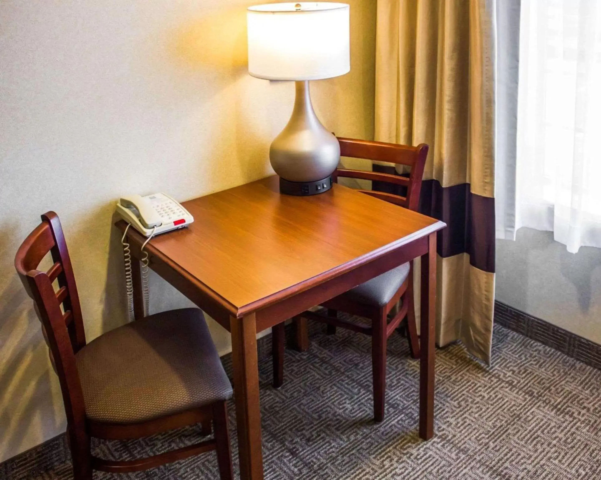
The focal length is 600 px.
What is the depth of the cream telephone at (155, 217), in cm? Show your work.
Edge pixels: (121, 216), (187, 210)
True span across the view ≈ 19.8 cm
Span in the image = √((187 - 121)² + (216 - 210)²) = 66 px
Depth = focal length × true span / span in the image = 600 × 19.8 / 66 = 180.0 cm
